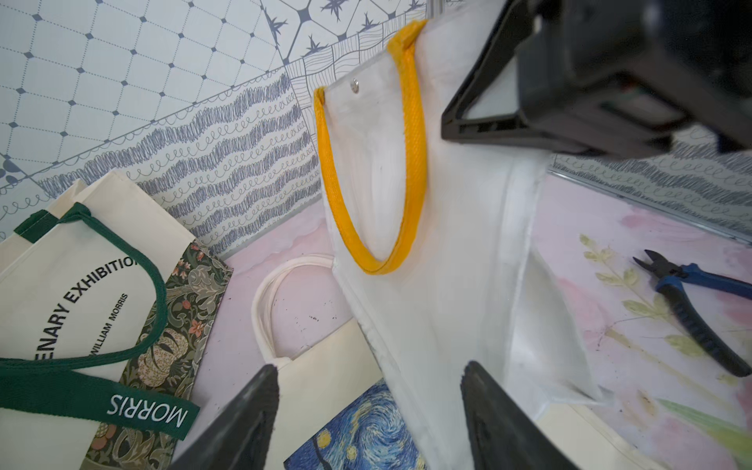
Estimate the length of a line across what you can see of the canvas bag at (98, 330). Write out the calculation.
True span ≈ 27.4 cm
Edges: (98, 180), (98, 423)
Span in pixels = 423 - 180 = 243 px
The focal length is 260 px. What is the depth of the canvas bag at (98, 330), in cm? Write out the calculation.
Distance from the camera = focal length * true span / span in pixels = 260 * 27.4 / 243 = 29.3 cm
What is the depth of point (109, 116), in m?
0.394
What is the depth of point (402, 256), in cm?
19.0
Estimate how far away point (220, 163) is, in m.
0.510
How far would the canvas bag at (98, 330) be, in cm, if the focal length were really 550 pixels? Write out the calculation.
Distance from the camera = focal length * true span / span in pixels = 550 * 27.4 / 243 = 62.0 cm
